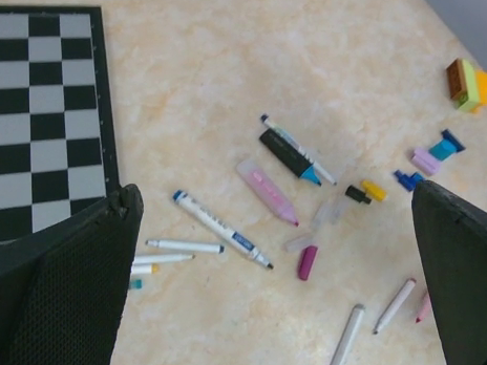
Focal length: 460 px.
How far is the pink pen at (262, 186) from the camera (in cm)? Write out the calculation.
Actual size: about 10.3 cm
Edge pixels: (241, 162), (297, 225)
Size in the image = sqrt((297 - 241)^2 + (225 - 162)^2) = 84 px
Distance from the camera = focal length * actual size / size in the image = 460 * 10.3 / 84 = 56.4 cm
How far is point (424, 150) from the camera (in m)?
0.666
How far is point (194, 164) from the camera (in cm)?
55.4
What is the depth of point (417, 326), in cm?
53.7
